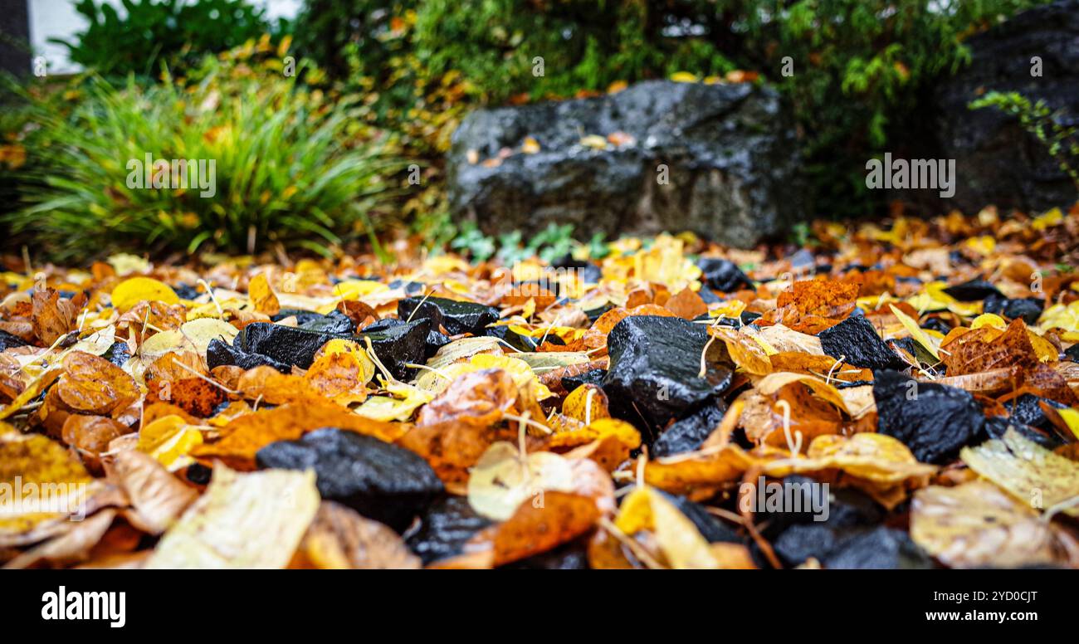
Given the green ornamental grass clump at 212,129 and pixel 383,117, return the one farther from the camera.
pixel 383,117
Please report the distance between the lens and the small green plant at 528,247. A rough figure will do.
106 centimetres
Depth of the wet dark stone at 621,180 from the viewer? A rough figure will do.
106 centimetres
